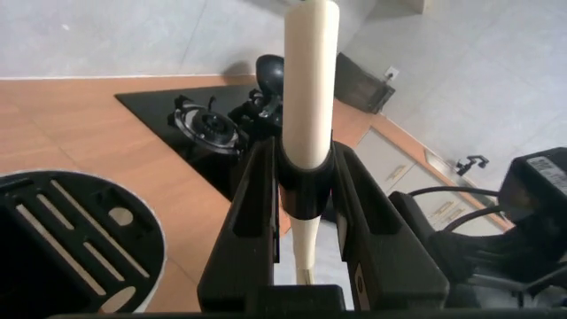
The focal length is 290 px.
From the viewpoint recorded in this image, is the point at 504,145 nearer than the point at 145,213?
No

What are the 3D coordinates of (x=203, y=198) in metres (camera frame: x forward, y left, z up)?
(0.562, 0.157, -0.070)

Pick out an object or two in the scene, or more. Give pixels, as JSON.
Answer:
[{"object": "long pale handle", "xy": [310, 80]}]

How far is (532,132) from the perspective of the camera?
1.853m

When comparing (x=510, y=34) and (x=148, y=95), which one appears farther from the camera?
(x=510, y=34)

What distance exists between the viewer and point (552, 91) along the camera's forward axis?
5.754 ft

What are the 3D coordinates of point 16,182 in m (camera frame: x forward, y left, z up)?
(0.197, 0.186, -0.014)

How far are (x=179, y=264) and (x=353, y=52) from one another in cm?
216.4

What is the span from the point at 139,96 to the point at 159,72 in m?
0.156

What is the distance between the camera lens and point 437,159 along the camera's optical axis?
6.824ft

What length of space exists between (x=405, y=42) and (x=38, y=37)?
82.96 inches

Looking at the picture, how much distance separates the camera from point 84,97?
1.922ft

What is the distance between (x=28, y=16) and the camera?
0.479 meters

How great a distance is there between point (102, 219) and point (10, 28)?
0.490 meters

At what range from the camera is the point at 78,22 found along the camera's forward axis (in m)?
0.548

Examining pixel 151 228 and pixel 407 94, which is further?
pixel 407 94

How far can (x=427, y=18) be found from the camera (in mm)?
1932

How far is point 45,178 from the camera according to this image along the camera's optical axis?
0.693ft
